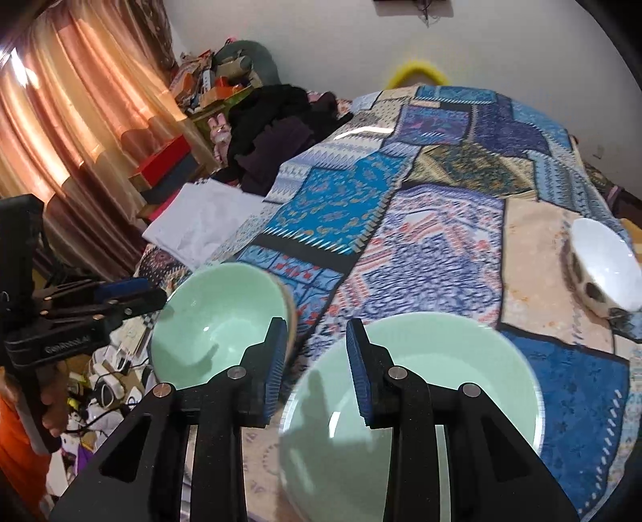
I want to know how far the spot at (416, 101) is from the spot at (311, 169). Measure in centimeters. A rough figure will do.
My estimate is 39 cm.
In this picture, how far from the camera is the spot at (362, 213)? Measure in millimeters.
I'd estimate 342 mm.
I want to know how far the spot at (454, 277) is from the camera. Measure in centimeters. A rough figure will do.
The spot at (454, 277) sits about 21 cm away.
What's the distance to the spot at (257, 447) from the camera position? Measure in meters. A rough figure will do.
Maybe 0.16 m.
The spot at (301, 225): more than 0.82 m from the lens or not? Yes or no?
No.
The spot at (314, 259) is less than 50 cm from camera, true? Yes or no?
Yes.
